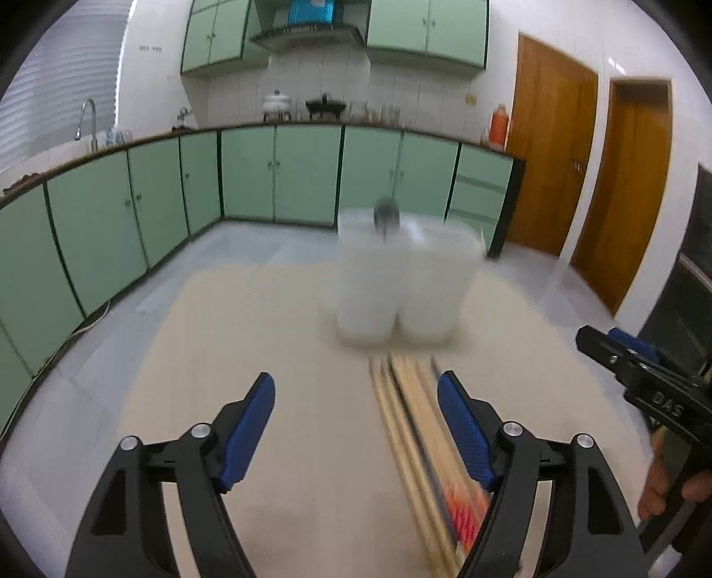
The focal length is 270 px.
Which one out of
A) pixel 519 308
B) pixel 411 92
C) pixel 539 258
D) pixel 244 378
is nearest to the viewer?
pixel 244 378

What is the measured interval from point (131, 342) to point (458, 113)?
8.371 ft

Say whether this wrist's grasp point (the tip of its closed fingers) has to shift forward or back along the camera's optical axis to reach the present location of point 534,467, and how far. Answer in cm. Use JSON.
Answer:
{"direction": "back", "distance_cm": 7.7}

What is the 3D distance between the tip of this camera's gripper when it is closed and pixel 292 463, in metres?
0.117

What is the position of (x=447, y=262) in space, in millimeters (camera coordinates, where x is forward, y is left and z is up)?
(250, -87, 38)

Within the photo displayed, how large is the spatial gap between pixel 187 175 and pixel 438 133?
1619mm

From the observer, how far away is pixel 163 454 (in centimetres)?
6.1

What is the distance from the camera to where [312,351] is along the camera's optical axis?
28.6 centimetres

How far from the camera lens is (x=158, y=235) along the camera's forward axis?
124.1 cm

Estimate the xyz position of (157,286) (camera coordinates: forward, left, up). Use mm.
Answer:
(1179, 1064, 83)

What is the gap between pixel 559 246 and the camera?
209.6 cm

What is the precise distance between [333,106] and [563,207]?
216.7 cm

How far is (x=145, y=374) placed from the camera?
0.222 meters

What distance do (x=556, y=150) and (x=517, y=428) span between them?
8.700 feet

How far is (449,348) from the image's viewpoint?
30.8 centimetres

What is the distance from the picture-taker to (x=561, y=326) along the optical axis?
1.235 meters

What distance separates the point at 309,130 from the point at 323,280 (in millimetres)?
1552

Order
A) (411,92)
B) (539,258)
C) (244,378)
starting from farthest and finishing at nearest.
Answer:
1. (539,258)
2. (411,92)
3. (244,378)

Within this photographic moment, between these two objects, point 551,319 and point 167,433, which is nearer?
point 167,433

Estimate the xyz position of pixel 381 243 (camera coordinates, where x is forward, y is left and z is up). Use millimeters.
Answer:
(232, -22, 51)

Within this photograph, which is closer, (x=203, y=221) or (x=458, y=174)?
(x=458, y=174)

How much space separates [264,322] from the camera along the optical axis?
31.4 centimetres

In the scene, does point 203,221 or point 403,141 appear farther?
point 203,221

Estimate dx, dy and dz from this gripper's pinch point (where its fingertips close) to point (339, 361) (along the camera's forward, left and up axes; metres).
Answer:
(0.148, 0.017, -0.026)

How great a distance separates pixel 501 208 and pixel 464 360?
1677 mm

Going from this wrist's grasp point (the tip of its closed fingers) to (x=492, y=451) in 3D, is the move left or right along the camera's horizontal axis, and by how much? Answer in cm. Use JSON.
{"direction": "right", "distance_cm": 4.1}

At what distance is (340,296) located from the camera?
276mm
